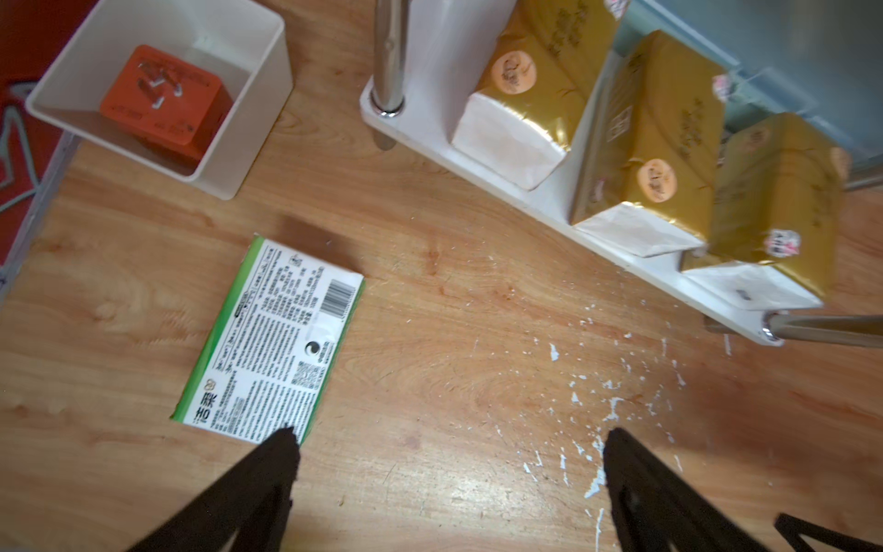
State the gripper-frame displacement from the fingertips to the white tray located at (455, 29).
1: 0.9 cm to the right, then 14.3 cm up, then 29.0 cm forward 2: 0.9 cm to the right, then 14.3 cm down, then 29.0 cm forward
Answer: 1: 0.9 cm to the right, then 14.3 cm up, then 29.0 cm forward
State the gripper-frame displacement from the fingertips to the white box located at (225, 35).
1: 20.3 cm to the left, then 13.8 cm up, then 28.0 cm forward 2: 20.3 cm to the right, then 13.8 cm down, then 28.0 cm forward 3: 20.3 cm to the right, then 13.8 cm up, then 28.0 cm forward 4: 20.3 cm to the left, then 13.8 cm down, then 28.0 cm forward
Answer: 1: 20.3 cm to the left, then 13.8 cm up, then 28.0 cm forward
